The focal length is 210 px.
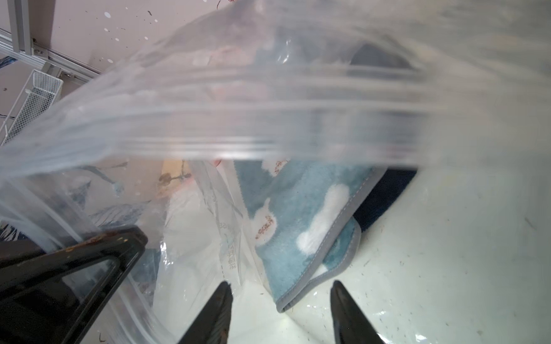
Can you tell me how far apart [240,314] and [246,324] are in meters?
0.017

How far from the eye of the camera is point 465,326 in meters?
0.156

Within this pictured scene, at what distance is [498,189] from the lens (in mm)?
161

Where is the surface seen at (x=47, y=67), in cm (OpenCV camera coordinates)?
(-62.9, -26.9, 58.5)

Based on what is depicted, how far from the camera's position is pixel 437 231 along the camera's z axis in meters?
0.181

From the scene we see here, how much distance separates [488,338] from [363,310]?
3.48 inches

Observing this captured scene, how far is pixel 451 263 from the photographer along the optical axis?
169 mm

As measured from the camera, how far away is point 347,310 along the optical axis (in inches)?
2.94

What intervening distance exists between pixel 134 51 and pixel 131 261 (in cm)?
70.0

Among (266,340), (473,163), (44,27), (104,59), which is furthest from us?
(104,59)

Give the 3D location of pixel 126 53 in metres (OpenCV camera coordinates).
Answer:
(-0.436, -0.325, 0.619)

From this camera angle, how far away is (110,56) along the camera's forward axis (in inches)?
24.70

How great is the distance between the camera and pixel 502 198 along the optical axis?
0.158 metres

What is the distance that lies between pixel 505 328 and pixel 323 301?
5.67 inches

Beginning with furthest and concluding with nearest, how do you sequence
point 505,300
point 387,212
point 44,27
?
point 44,27
point 387,212
point 505,300

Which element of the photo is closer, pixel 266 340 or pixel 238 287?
pixel 266 340

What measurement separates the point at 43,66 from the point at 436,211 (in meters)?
0.921

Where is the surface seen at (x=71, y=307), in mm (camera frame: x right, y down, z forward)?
(-106, 66, 111)

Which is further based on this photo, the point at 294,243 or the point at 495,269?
the point at 294,243

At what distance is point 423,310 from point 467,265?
0.160ft

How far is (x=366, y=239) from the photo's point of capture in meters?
0.220

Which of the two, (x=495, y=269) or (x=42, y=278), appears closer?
(x=42, y=278)

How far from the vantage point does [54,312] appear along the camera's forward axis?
0.106m
